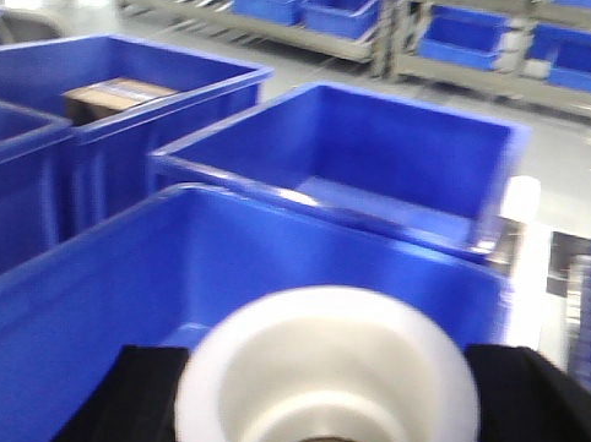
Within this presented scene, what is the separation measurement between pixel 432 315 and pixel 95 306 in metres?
0.28

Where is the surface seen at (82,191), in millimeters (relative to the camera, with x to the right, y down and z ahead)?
(-241, -34, 701)

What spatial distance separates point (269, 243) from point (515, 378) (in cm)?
48.6

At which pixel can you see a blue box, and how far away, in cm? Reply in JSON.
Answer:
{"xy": [68, 305], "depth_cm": 46.0}

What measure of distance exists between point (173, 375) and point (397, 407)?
0.04m

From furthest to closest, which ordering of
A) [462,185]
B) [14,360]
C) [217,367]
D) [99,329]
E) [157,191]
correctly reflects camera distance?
1. [462,185]
2. [157,191]
3. [99,329]
4. [14,360]
5. [217,367]

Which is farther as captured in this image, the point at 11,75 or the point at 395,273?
the point at 11,75

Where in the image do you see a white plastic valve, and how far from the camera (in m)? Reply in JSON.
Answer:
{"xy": [209, 403], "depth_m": 0.096}

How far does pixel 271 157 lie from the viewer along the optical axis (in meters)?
0.88

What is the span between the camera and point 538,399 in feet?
0.32

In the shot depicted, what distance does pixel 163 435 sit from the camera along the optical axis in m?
0.09

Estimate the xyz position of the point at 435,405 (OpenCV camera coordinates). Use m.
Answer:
(0.022, 0.030, 0.096)

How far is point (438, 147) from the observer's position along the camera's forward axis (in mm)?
924

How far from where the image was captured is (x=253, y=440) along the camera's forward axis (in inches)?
4.19

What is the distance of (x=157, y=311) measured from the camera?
0.59m

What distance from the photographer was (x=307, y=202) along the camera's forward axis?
56.7 centimetres

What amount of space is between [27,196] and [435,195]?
58.5cm

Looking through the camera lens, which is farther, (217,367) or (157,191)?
(157,191)

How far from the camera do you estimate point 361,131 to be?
981mm
